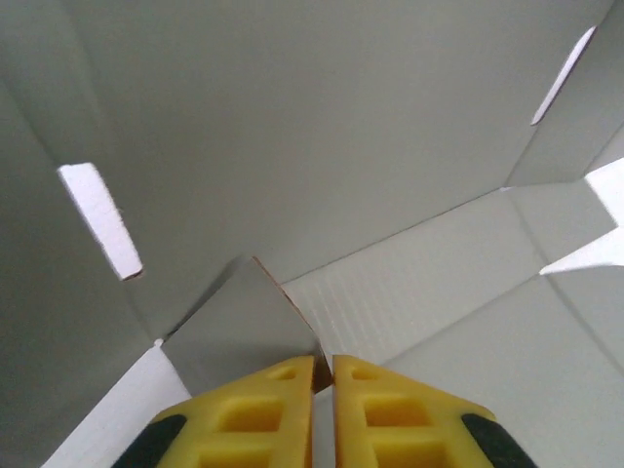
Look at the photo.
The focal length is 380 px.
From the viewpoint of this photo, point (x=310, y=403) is 6.8 cm away.
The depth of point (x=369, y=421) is 7.1 cm.
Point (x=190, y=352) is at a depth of 12.7 cm.
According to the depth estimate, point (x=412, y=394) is 7.0 cm from the camera.
